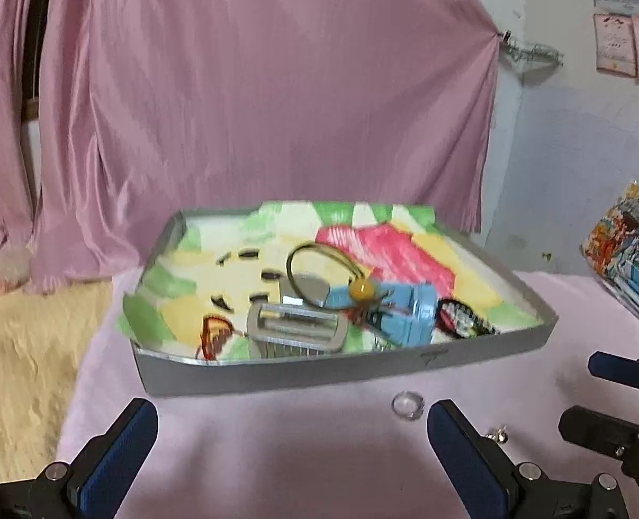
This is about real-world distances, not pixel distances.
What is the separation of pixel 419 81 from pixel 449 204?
478mm

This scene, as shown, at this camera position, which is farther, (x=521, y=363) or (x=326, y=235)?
(x=326, y=235)

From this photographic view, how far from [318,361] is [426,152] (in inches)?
41.73

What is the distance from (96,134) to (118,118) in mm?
76

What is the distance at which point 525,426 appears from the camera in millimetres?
172

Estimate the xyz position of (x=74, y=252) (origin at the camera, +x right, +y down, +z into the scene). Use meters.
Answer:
(-0.609, -0.043, 0.653)

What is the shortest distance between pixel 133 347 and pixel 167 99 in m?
0.87

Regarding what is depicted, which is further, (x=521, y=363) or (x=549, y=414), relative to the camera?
(x=521, y=363)

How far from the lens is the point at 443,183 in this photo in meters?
1.13

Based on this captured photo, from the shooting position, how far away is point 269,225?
14.81 inches

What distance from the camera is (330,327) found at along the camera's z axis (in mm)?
200

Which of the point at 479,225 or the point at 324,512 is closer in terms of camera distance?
the point at 324,512

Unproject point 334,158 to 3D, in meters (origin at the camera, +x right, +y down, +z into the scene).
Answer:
(0.050, -0.326, 1.010)

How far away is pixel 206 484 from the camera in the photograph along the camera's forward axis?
0.12m

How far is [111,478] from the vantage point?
0.187 feet

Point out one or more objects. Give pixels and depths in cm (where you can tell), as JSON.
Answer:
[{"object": "clear ring", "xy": [408, 405]}, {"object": "black beaded bracelet", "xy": [457, 316]}, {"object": "small red-stone earring", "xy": [498, 435]}, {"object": "yellow bead", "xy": [362, 290], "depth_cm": 21.1}, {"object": "blue watch", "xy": [410, 306]}, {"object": "silver buckle", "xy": [293, 330], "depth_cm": 19.7}]

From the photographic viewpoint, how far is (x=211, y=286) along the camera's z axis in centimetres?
27.0

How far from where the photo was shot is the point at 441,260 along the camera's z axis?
1.254ft
